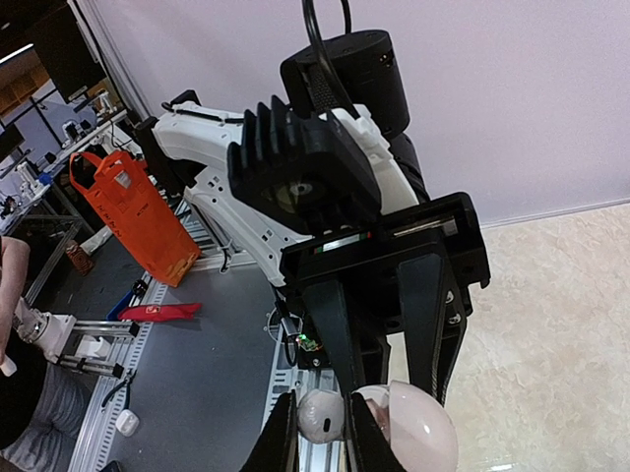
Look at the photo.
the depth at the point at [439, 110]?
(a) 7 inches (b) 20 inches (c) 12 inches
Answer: (b) 20 inches
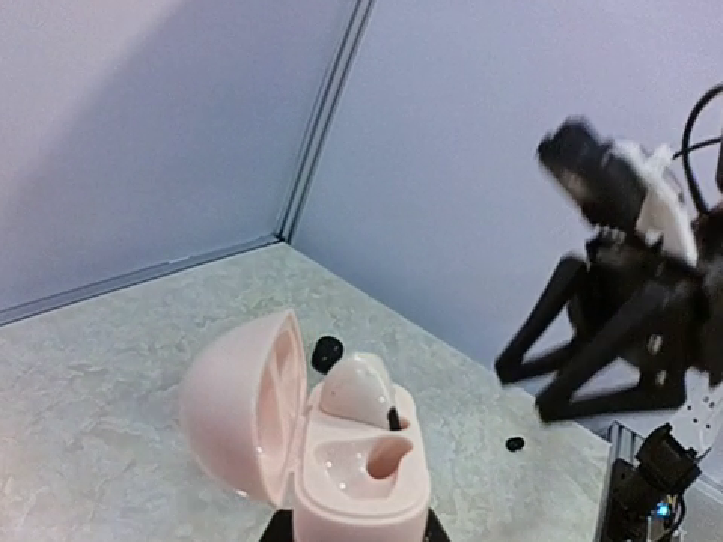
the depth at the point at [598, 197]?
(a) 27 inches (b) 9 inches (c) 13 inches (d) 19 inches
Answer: (b) 9 inches
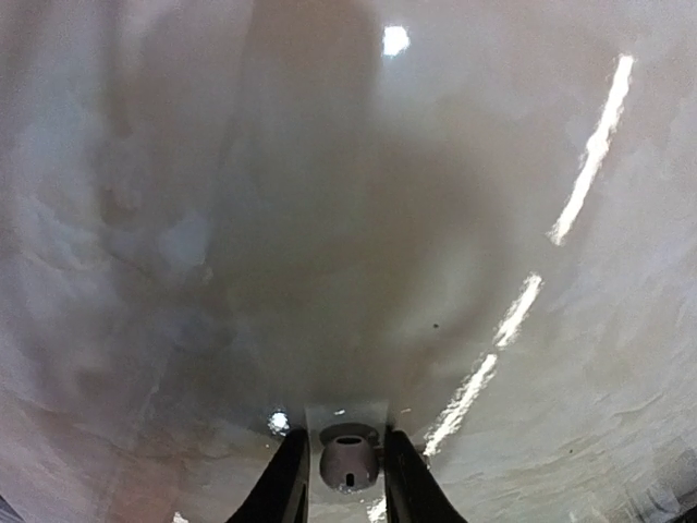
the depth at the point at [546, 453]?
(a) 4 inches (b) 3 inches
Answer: (a) 4 inches
